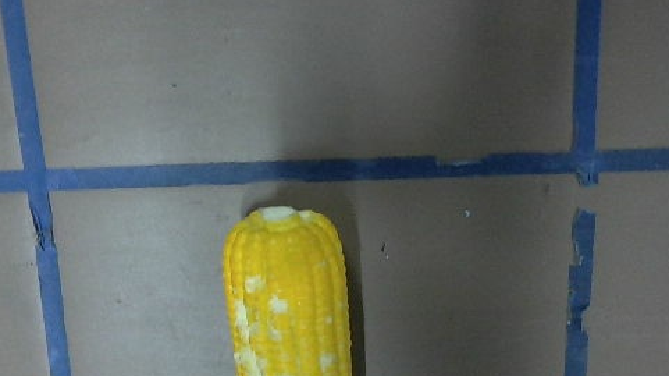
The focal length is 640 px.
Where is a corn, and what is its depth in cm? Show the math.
Position in the image: (283, 258)
Edges: (237, 373), (349, 365)
Size in pixels = sqrt((349 - 237)**2 + (373 - 365)**2) = 112 px
Physical size ~ 4.6 cm
Distance = focal length * physical size / size in pixels = 640 * 4.6 / 112 = 26.3 cm
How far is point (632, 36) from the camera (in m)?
0.26
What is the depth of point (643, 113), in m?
0.27
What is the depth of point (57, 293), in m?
0.30
